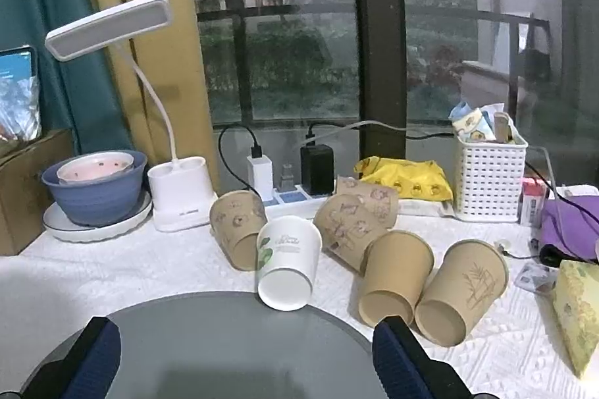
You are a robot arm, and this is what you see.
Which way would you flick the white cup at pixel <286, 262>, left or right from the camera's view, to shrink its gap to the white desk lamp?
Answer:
left
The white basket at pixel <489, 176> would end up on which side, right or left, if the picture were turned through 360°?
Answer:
right
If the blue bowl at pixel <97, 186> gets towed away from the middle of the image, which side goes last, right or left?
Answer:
right
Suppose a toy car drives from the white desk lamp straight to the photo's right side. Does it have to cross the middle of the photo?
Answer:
yes
